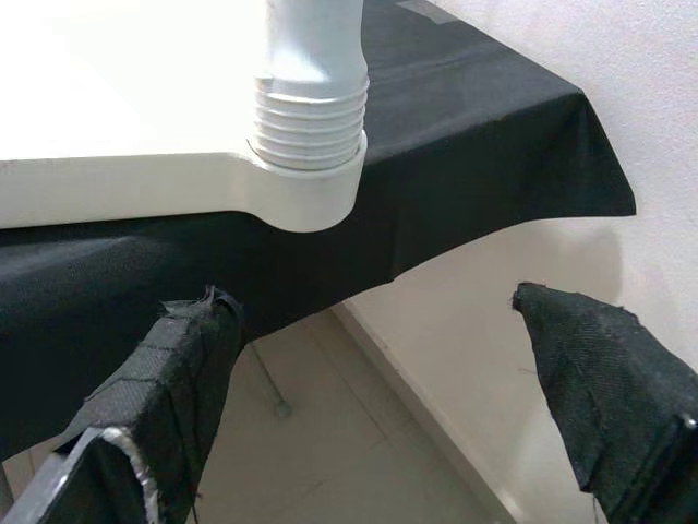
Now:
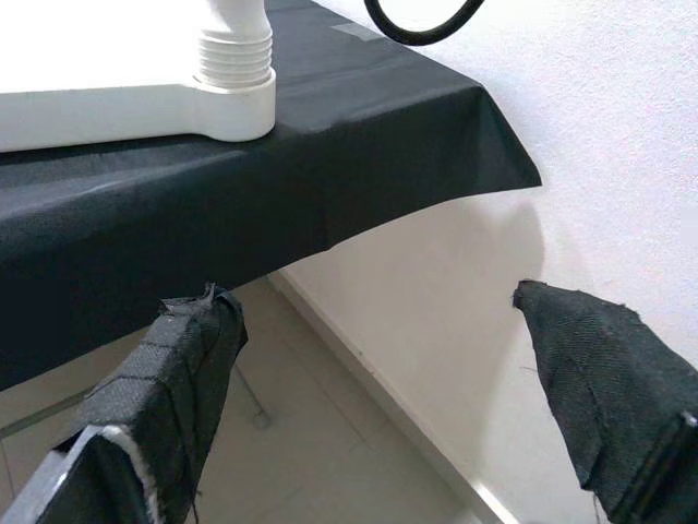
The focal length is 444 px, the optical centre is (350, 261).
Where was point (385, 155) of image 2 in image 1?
[463, 174]
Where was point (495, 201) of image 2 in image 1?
[575, 224]
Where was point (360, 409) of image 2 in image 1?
[384, 406]
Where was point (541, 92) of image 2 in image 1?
[655, 107]
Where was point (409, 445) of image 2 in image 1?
[432, 446]
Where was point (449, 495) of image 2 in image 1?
[471, 500]
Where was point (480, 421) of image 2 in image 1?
[514, 437]
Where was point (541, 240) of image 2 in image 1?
[623, 273]
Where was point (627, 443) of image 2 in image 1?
on the gripper
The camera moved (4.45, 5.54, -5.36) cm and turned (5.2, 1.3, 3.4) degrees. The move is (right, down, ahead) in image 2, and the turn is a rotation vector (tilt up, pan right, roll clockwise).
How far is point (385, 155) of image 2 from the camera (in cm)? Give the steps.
In image 1: (463, 174)
Lens distortion: small
Corrected for the turn = (463, 174) rotated by (-5.2, -1.3, -3.4) degrees = (447, 209)
Parallax in x = 447 - 385 = 62 px
Pixels from centre = 447 - 350 = 97 px
Depth = (focal length × move right - pixels from centre × move ahead) / parallax = (444 × 4.45 - 97 × (-5.36)) / 62 = (1975.8 - (-519.92)) / 62 = 2495.72 / 62 = 40.3 cm
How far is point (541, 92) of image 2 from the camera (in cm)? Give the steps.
In image 1: (655, 107)
Lens distortion: small
Corrected for the turn = (655, 107) rotated by (-5.2, -1.3, -3.4) degrees = (624, 136)
Parallax in x = 624 - 541 = 83 px
Pixels from centre = 624 - 350 = 274 px
Depth = (focal length × move right - pixels from centre × move ahead) / parallax = (444 × 4.45 - 274 × (-5.36)) / 83 = (1975.8 - (-1468.64)) / 83 = 3444.44 / 83 = 41.5 cm
